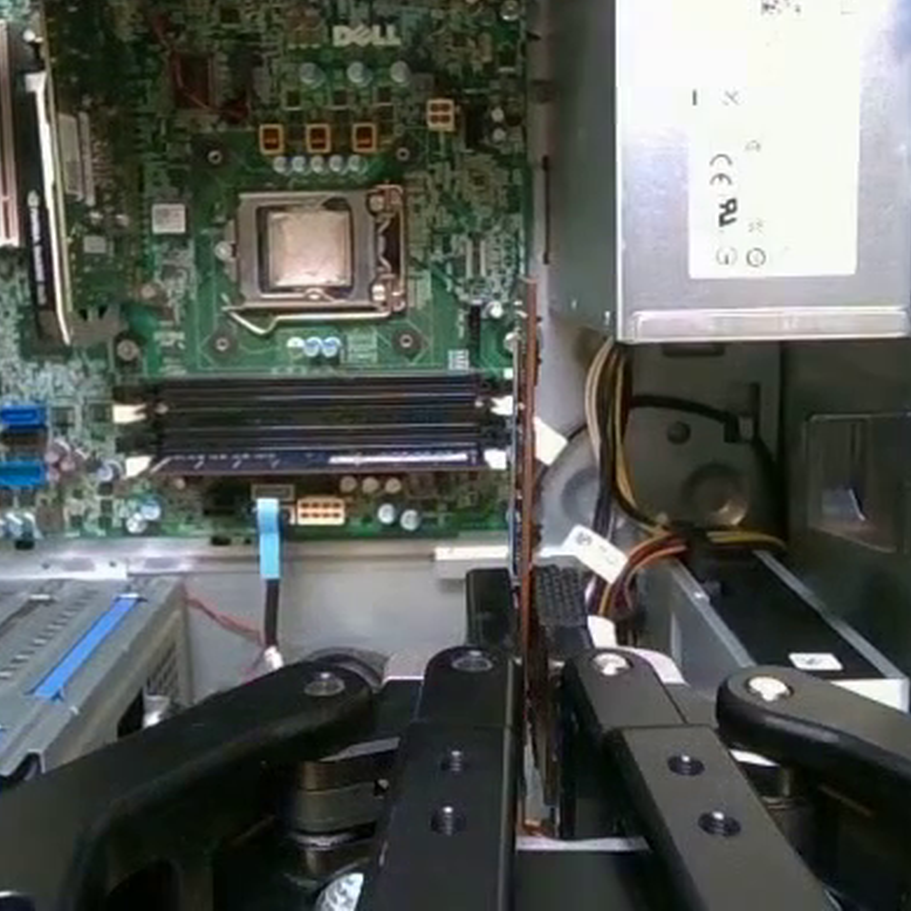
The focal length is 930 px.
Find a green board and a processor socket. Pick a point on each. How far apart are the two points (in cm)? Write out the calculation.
Green board: at (183, 73), depth: about 36.7 cm
Processor socket: at (310, 249), depth: about 37.0 cm
Difference across the image: about 8.6 cm
Depth difference = 37.0 - 36.7 = 0.3 cm
Distance = sqrt(difference across the image^2 + depth difference^2) = sqrt(8.6^2 + 0.3^2) = 8.6 cm
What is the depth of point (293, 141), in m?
0.37
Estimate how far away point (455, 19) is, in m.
0.37
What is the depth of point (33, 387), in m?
0.38
